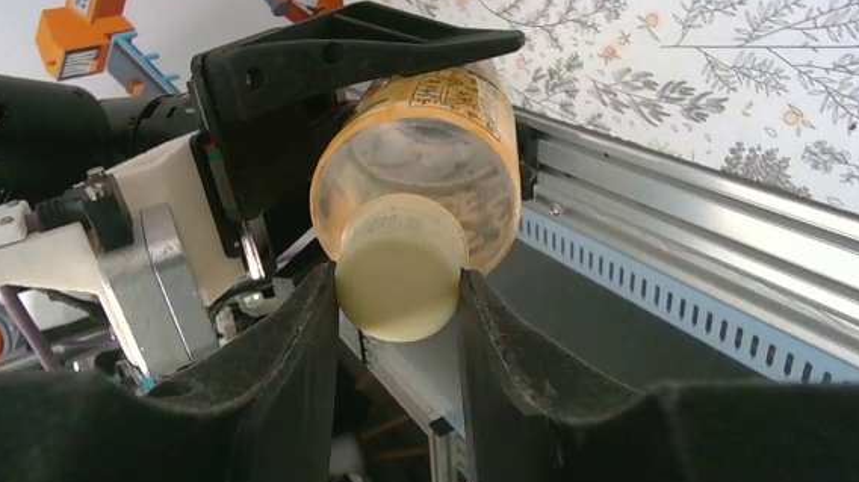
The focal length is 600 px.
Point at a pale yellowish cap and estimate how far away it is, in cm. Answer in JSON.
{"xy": [400, 274], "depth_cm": 14.4}
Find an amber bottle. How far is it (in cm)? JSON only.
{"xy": [419, 157], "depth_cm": 17.6}
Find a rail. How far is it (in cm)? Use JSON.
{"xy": [707, 218], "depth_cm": 40.1}
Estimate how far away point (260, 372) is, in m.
0.080
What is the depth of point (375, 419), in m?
2.974
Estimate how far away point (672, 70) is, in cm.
38.9
